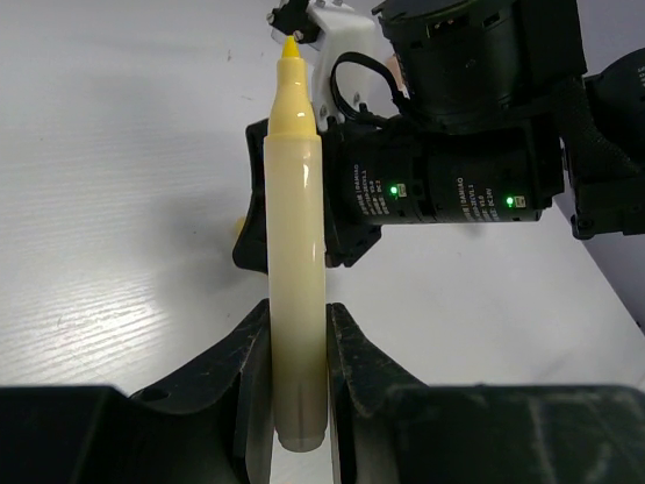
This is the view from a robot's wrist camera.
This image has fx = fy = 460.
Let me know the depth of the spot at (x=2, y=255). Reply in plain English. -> It's about 10 inches away.
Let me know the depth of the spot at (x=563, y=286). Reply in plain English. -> It's about 23 inches away.
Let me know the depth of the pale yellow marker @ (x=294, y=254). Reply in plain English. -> It's about 4 inches away.
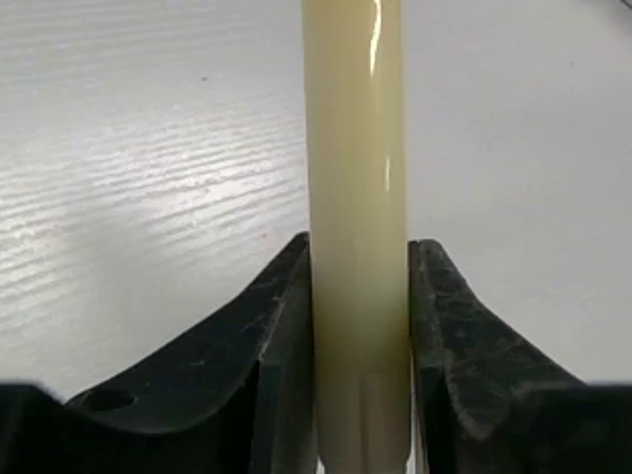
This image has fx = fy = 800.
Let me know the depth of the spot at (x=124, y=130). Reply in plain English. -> It's about 11 inches away.
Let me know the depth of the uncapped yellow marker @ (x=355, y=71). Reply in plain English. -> It's about 4 inches away.
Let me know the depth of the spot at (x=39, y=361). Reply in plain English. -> It's about 10 inches away.
